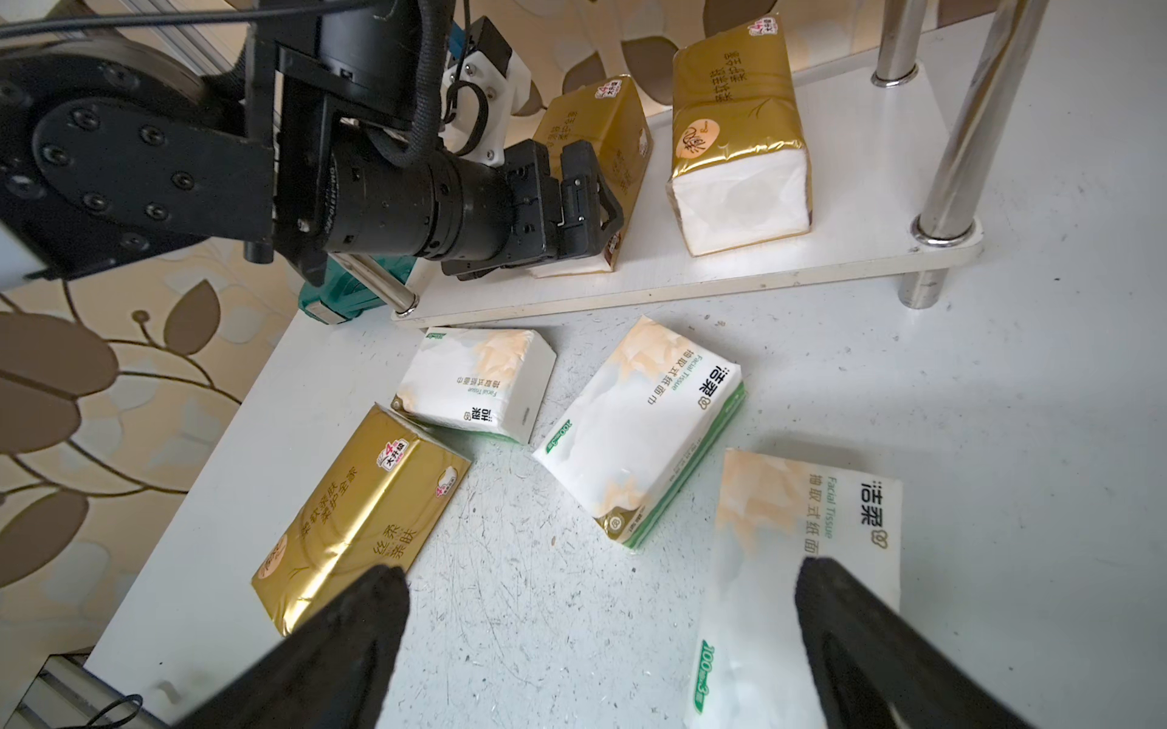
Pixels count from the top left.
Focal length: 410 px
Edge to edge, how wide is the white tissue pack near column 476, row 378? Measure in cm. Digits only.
8.9
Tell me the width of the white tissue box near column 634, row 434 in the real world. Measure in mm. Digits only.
131
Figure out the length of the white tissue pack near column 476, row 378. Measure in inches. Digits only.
5.5
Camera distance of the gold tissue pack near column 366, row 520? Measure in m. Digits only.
0.316
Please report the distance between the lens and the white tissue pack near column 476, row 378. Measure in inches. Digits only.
14.4
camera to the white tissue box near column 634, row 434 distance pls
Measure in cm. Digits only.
28.0
